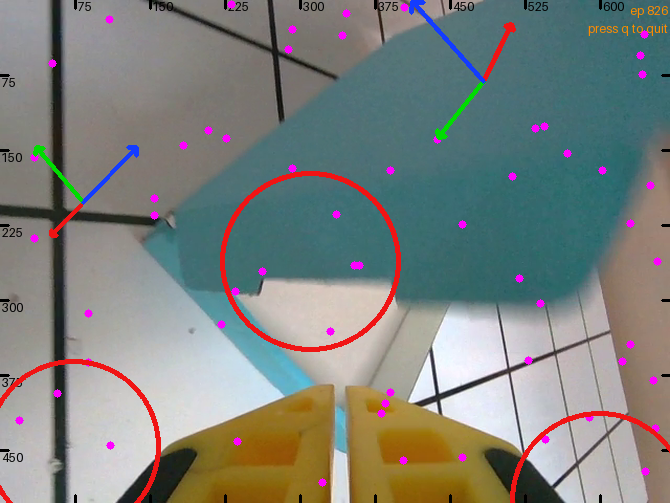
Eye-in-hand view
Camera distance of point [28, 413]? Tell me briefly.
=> Point [28, 413] sits about 4.8 in away.
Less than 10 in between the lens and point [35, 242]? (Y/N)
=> Y
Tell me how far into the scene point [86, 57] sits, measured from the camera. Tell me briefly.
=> Approximately 6.1 in.
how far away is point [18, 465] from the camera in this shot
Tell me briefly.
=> It's about 4.7 in away.
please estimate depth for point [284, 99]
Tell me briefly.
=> Roughly 8.7 in.
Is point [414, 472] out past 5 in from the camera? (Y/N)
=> N
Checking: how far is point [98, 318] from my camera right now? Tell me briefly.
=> The camera is 5.5 in from point [98, 318].
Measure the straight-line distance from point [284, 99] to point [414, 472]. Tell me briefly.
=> That's roughly 7.9 in.
